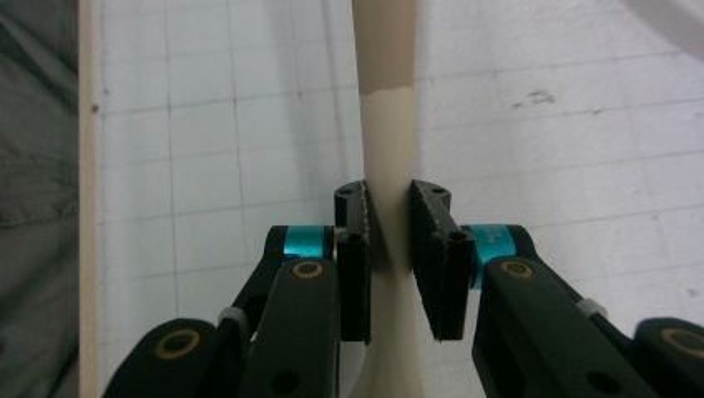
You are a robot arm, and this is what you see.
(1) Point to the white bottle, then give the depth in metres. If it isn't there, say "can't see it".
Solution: can't see it
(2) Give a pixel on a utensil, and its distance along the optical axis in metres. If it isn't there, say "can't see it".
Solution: x=386, y=125, 0.092 m
